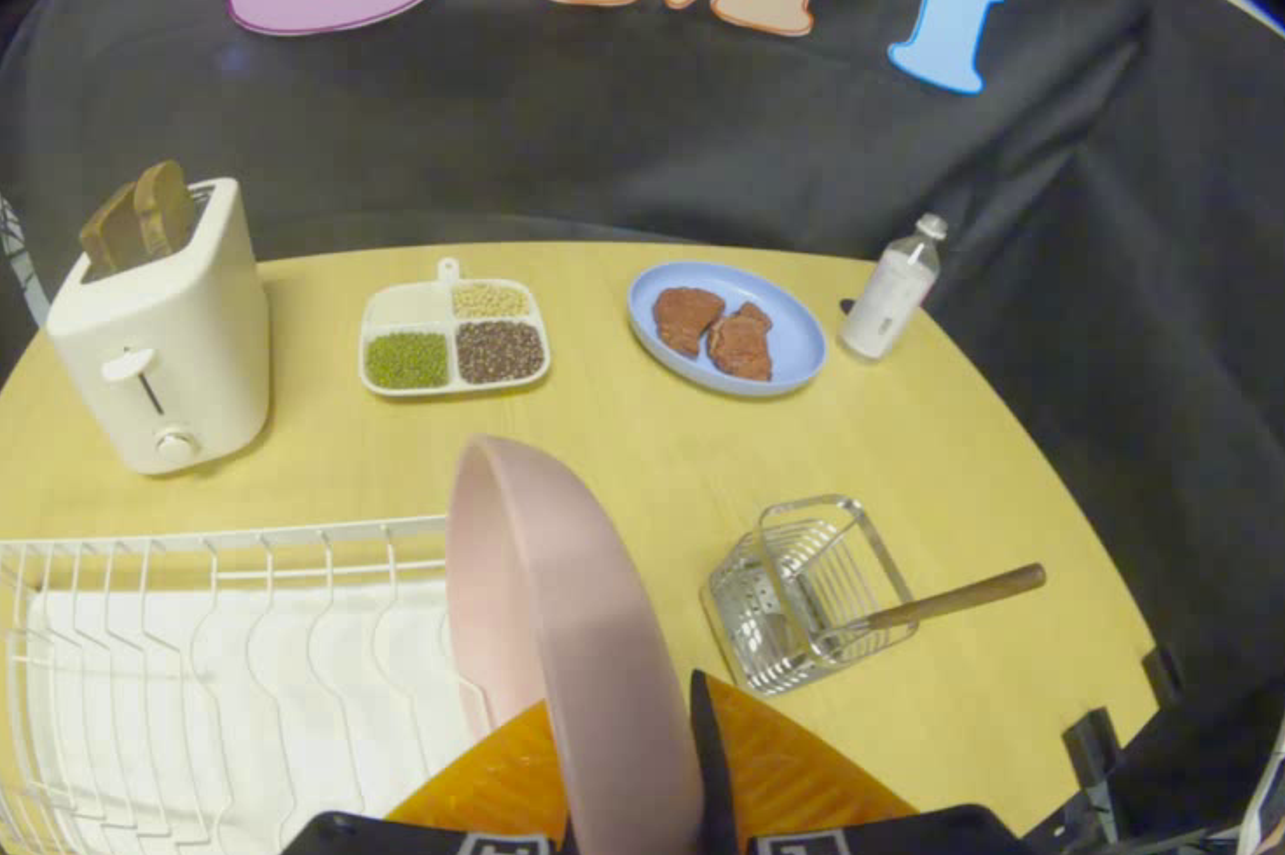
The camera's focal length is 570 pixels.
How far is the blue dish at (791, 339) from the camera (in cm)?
57.6
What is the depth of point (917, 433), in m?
0.54
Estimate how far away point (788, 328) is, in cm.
58.0
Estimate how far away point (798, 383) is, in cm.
49.7
